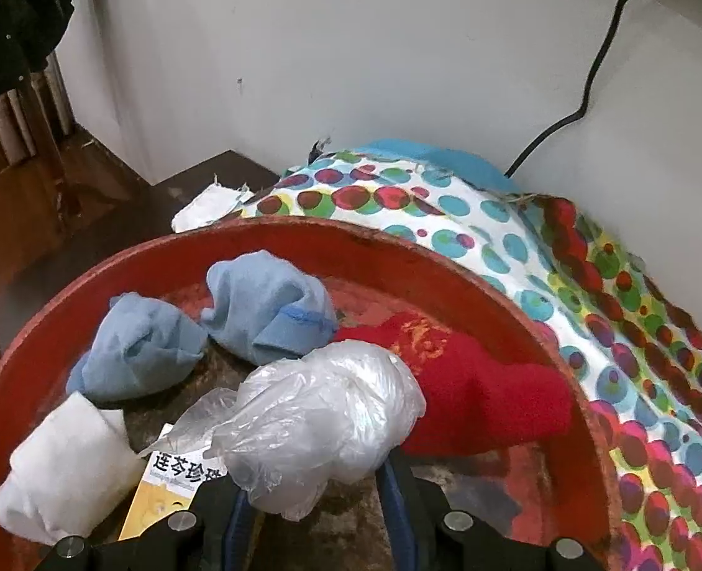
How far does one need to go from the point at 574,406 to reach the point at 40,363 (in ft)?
0.954

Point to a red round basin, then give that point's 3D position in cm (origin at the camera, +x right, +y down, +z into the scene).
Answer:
(10, 376), at (-18.6, 4.0, 14.3)

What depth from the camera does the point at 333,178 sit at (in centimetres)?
29.9

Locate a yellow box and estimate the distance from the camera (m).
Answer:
(171, 489), 0.122 m

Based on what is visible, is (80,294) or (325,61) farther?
(325,61)

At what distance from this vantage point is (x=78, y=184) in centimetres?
106.6

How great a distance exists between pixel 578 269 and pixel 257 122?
0.516m

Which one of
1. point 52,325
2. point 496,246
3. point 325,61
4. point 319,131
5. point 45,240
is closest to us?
point 52,325

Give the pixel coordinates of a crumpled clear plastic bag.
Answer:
(321, 419)

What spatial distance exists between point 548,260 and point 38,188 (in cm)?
224.9

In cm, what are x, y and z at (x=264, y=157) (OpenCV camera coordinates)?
(-14.2, -22.2, 61.6)

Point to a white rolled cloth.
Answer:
[66, 476]

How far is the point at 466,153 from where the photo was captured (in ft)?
1.028

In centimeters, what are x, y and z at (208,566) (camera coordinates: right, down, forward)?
(-2.8, 5.5, 5.7)

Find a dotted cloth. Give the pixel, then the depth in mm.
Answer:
(630, 327), 250 mm

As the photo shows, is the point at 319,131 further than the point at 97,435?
Yes

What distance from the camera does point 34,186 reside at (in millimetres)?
1533

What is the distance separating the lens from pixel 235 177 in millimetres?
591

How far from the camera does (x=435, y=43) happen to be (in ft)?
1.010

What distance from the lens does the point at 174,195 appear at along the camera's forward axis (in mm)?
557

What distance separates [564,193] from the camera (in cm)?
29.7

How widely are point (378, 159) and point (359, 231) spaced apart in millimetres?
123

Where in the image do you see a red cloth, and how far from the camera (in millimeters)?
(482,395), 136 millimeters
